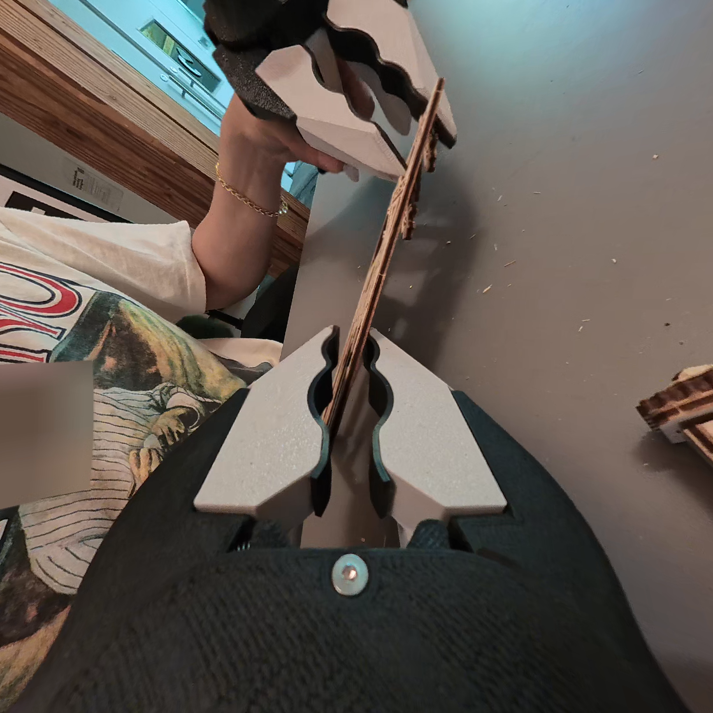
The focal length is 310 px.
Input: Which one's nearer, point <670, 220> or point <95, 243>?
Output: point <670, 220>
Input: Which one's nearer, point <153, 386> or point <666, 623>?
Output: point <666, 623>
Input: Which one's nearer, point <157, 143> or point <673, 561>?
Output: point <673, 561>
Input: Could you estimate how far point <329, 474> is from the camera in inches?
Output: 3
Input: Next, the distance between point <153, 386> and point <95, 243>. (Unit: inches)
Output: 8
